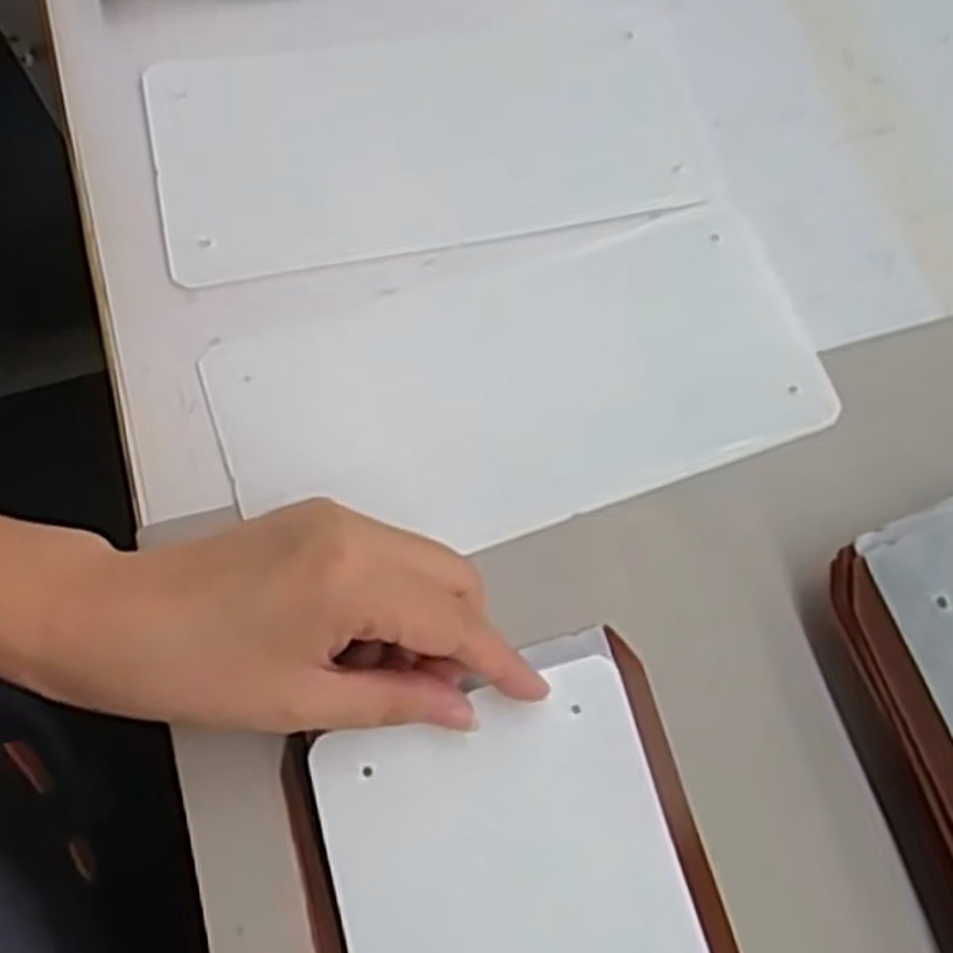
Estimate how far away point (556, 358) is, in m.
0.402
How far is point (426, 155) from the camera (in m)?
0.448
